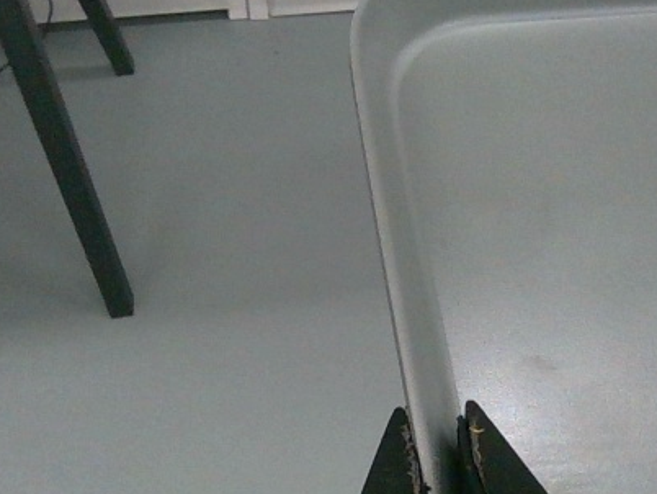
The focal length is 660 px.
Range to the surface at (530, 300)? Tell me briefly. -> 113 millimetres, roughly.
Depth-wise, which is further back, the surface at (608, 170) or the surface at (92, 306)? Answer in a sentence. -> It would be the surface at (92, 306).
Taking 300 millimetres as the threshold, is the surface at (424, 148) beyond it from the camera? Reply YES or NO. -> NO
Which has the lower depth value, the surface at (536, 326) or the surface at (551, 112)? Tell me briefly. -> Looks like the surface at (536, 326).
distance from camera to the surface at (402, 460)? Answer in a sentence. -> The camera is 80 millimetres from the surface at (402, 460).
